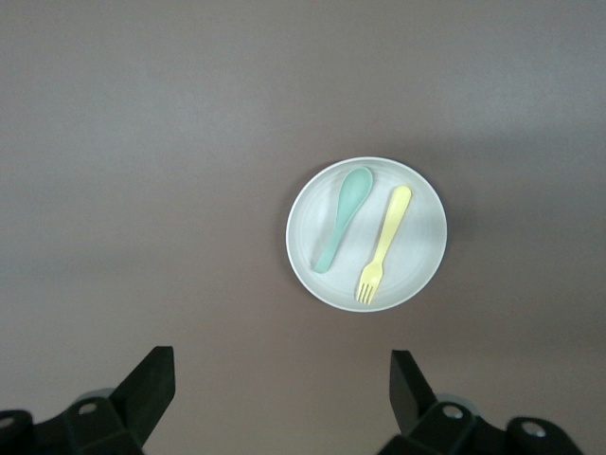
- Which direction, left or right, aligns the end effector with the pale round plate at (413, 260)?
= right
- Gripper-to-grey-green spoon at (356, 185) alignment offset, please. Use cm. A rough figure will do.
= 7 to the right; 9 up
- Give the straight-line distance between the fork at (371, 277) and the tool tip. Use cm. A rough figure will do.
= 34
